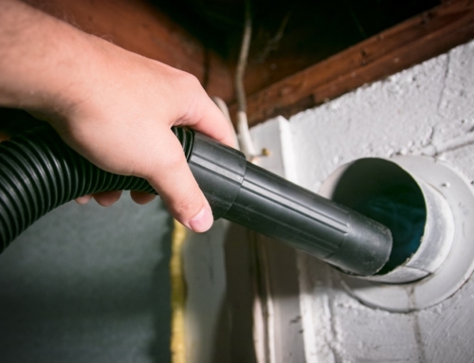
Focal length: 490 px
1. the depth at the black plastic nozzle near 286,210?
Looks like 313 millimeters.
